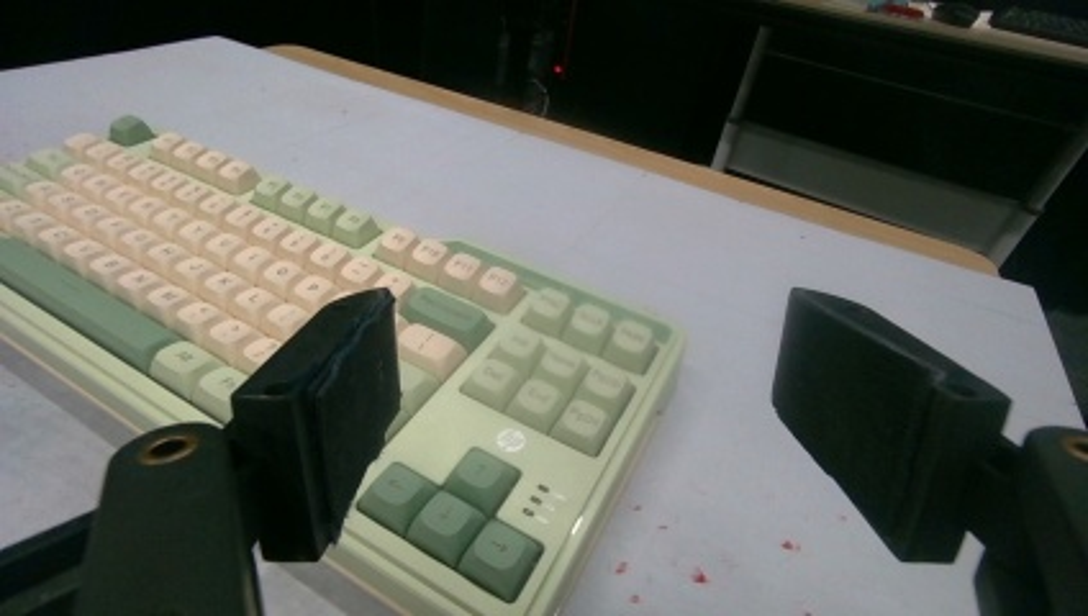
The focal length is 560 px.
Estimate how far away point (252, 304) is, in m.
0.230
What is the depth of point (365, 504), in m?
0.173
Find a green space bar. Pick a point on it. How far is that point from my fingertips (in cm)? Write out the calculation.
Where the fingertips would meet: at (586, 340), depth: about 11.2 cm
Green space bar: at (127, 332), depth: about 21.3 cm
Forward = object depth - fingertip depth = 21.3 - 11.2 = 10.1 cm
Right of the fingertips: about -16.9 cm
Down from the fingertips: about 0.3 cm
Straight-line distance = sqrt(forward^2 + right^2 + down^2) = sqrt(10.1^2 + (-16.9)^2 + 0.3^2) = 19.7 cm
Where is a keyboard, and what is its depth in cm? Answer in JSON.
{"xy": [175, 252], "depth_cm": 25.2}
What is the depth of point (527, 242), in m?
0.355
